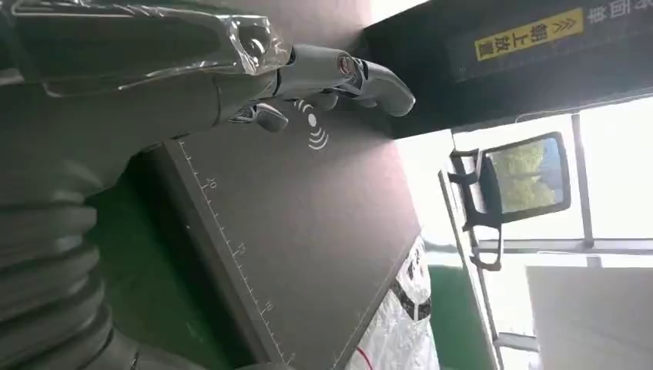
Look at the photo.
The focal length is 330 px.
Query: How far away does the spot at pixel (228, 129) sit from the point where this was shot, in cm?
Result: 23.4 cm
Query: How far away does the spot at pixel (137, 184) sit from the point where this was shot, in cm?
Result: 19.6 cm
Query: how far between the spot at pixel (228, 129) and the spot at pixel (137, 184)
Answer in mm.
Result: 69 mm
